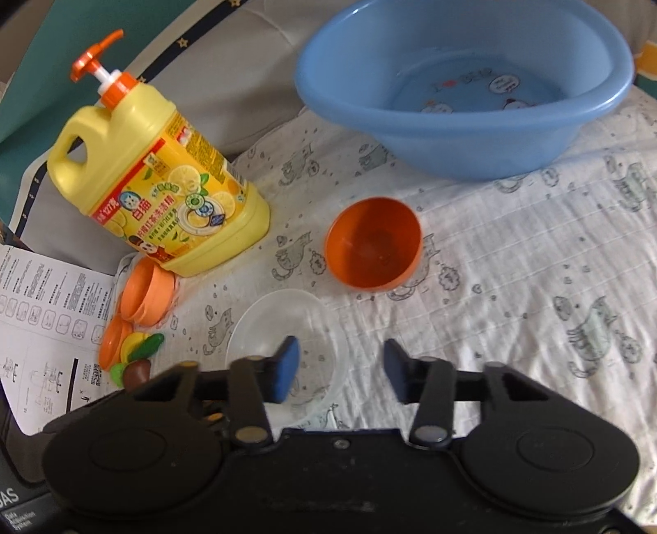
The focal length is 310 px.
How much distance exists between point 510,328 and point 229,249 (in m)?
0.263

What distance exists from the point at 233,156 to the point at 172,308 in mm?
206

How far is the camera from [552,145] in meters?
0.157

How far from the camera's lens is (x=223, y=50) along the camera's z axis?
280mm

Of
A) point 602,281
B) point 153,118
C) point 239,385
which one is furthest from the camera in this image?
point 153,118

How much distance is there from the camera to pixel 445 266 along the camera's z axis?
0.199 metres

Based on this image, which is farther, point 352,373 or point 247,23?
point 247,23

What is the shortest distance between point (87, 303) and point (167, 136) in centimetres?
52.2

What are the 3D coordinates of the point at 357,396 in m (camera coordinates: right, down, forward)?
(0.011, 0.082, 0.189)

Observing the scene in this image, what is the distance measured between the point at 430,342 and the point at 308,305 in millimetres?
99

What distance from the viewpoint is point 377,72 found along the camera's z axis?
274mm

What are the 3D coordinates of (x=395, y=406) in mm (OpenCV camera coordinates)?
(34, 84, 174)

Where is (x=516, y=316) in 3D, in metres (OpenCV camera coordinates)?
(0.107, 0.027, 0.162)

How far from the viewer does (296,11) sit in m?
0.250

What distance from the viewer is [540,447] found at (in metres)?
0.044

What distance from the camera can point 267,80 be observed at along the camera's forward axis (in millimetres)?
304

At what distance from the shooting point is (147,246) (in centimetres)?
27.8

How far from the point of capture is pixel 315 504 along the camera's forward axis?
0.128 ft

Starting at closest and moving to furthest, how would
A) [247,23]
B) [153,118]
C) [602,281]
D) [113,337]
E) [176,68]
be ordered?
1. [602,281]
2. [153,118]
3. [247,23]
4. [176,68]
5. [113,337]

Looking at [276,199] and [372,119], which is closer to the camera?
[372,119]

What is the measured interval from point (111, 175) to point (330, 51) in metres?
0.227

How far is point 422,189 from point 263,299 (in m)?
0.151

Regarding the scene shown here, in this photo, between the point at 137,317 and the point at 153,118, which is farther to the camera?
the point at 137,317
